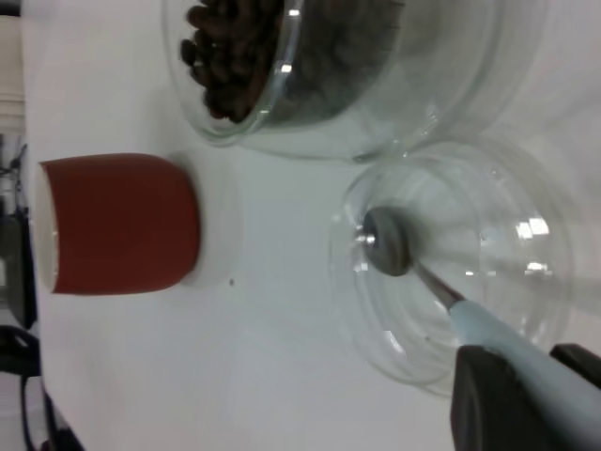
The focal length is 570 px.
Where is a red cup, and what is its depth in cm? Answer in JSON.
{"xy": [117, 227], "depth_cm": 33.5}
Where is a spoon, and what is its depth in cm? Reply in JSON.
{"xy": [568, 401], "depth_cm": 9.7}
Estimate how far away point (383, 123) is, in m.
0.221
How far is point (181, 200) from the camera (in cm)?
36.0
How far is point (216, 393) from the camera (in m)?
0.369
